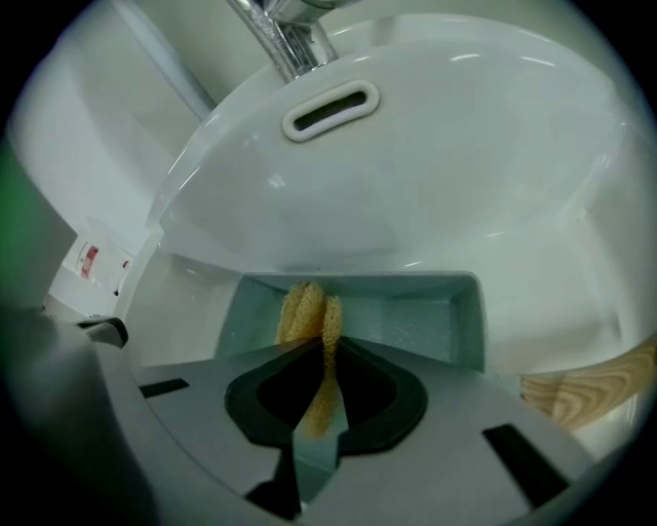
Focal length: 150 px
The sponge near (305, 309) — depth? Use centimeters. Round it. Somewhere near 11 centimeters.
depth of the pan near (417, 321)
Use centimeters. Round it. Around 10 centimeters.
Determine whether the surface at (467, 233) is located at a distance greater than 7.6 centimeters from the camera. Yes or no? yes
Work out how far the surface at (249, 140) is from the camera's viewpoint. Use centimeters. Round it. 7 centimeters, roughly.
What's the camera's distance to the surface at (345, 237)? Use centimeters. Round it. Approximately 12 centimeters.
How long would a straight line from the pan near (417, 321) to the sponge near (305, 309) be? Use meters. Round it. 0.08 meters
